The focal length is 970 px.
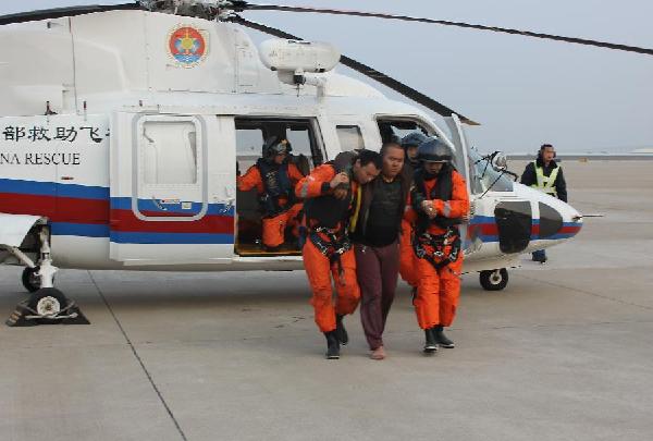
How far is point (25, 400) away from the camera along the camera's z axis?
18.8ft

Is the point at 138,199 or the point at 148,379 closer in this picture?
the point at 148,379

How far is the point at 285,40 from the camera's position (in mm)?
8938

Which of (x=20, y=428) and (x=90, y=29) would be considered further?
(x=90, y=29)

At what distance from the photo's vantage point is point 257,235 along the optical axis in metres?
10.1

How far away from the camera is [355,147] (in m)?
9.43

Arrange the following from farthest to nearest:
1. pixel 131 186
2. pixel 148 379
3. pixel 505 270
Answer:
1. pixel 505 270
2. pixel 131 186
3. pixel 148 379

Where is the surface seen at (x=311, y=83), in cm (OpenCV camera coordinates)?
(-14, -133, 937)

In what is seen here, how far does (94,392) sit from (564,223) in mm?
5765

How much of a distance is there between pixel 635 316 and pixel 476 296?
1763 mm

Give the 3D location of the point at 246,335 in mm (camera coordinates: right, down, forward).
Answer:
(-647, 934, 7828)

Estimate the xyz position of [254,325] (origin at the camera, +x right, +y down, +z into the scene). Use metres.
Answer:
(-0.62, 0.90, 8.32)

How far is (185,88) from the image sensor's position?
9273 millimetres

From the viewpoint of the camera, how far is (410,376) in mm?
6445

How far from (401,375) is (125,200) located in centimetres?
328

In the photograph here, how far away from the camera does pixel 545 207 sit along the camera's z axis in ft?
32.7

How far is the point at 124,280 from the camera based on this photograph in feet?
36.0

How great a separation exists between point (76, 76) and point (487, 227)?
4226mm

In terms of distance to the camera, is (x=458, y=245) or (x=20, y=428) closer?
(x=20, y=428)

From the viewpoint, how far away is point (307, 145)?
9.95 metres

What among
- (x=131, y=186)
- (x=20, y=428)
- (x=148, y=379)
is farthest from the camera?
(x=131, y=186)

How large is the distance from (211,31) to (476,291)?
390 centimetres

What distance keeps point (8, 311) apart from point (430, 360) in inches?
164
